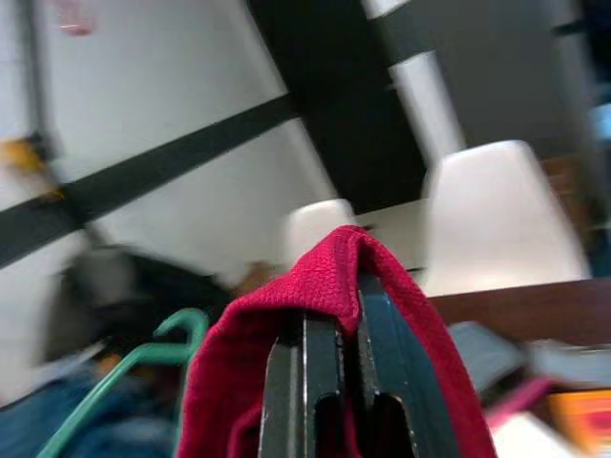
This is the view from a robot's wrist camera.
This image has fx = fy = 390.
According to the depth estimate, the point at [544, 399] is 39.7 cm from the camera.
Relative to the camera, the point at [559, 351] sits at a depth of 44.8 cm.
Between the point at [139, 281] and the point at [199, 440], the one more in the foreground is the point at [199, 440].
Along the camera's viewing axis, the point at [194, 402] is 9.0 cm out.
